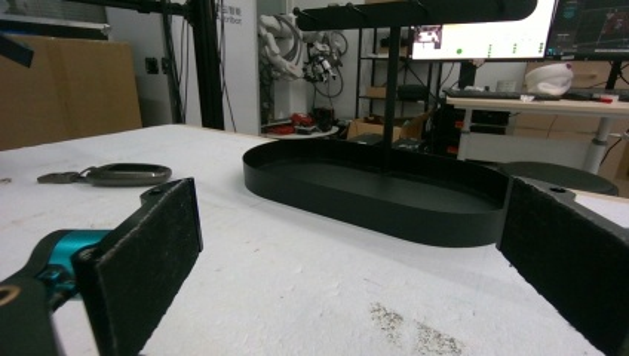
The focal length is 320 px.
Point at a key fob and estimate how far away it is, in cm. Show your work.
Position in the image: (122, 174)
Opposite edges: (42, 175), (171, 175)
Size in pixels = 171 − 42 = 129 px
Actual size ≈ 16.0 cm
Depth = focal length × actual size ÷ size in pixels = 320 × 16.0 ÷ 129 = 39.7 cm
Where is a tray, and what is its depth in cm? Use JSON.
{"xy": [371, 208], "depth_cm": 26.4}
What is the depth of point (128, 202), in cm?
32.1
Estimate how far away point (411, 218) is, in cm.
24.7
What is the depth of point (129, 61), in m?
1.819
